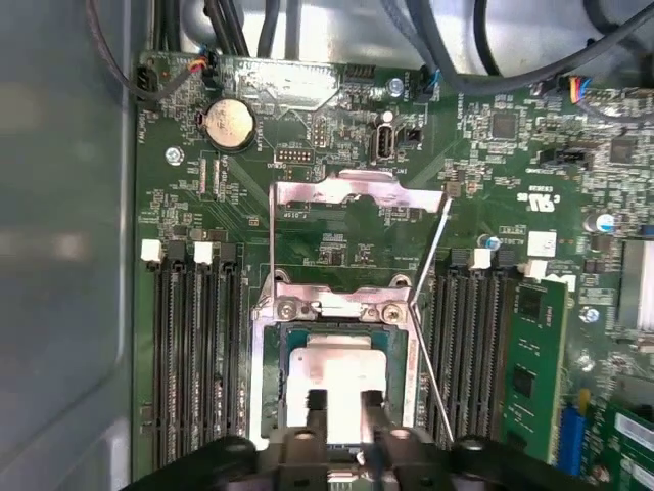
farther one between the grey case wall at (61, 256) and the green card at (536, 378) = green card
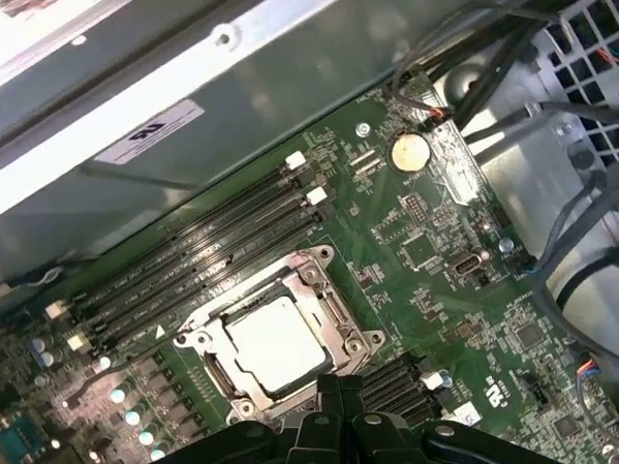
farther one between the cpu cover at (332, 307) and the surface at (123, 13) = cpu cover at (332, 307)
